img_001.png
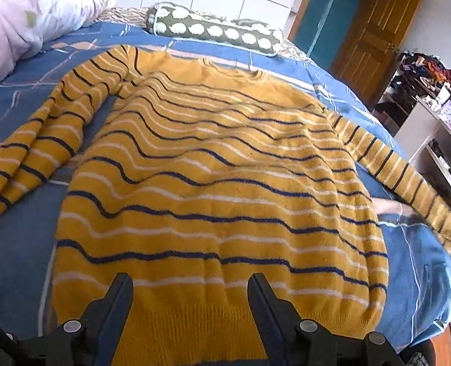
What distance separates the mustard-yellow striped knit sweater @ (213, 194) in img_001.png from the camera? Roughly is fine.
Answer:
Around 215mm.
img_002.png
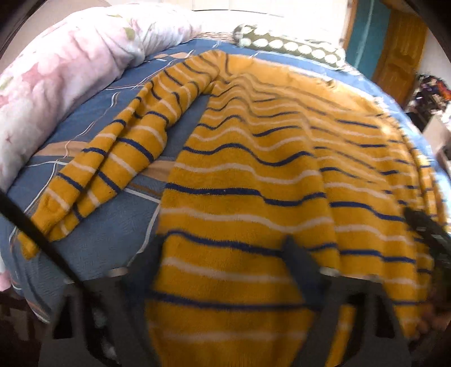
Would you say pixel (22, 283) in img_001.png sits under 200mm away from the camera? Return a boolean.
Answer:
True
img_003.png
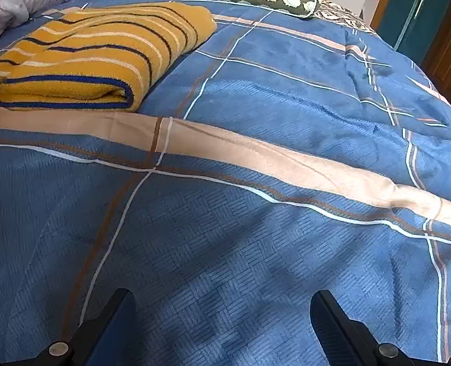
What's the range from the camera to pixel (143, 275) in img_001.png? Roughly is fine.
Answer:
Around 144mm.
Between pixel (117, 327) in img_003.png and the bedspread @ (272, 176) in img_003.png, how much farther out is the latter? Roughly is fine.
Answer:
Around 104mm.
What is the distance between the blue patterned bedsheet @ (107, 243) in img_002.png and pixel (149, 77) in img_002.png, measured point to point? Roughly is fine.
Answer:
Around 346mm.
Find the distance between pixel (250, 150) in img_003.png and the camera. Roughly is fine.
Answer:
Around 192mm.
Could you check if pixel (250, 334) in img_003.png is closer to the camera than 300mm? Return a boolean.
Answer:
True
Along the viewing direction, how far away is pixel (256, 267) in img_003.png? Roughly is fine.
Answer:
Around 143mm.
